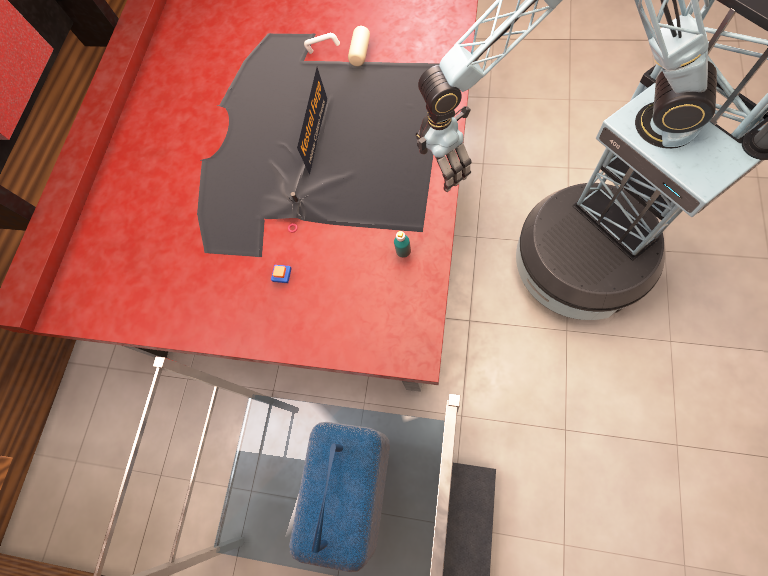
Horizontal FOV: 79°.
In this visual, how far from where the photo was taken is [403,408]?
7.065ft

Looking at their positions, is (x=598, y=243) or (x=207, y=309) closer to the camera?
(x=207, y=309)

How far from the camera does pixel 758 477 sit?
189.4 cm

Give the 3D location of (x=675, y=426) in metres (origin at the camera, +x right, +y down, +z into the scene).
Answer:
(1.243, 0.591, 1.994)

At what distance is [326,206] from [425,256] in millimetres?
409

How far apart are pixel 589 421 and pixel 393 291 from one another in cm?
114.9

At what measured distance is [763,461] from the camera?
191.1 cm

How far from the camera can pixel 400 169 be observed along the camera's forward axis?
1.71 m

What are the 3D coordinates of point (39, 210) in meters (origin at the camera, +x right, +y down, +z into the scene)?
(-1.299, -0.292, 1.763)

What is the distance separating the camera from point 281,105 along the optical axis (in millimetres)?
1878

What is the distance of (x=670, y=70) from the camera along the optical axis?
1.08 m

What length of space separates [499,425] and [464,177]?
1.24 metres

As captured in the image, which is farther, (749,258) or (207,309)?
(749,258)

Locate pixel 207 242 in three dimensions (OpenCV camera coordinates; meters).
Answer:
(-0.639, -0.165, 1.694)

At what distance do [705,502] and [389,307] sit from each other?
5.087 ft

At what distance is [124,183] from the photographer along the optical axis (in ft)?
6.02

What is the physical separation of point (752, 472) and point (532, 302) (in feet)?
3.60

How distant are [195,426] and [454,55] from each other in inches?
78.51

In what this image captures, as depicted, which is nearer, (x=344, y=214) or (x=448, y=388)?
(x=344, y=214)

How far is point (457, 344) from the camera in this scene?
2.23m

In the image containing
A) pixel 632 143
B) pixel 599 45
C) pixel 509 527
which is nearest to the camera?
pixel 632 143

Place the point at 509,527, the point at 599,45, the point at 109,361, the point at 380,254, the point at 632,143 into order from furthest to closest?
the point at 599,45 → the point at 109,361 → the point at 509,527 → the point at 380,254 → the point at 632,143

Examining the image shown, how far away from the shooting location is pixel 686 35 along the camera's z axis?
3.382ft
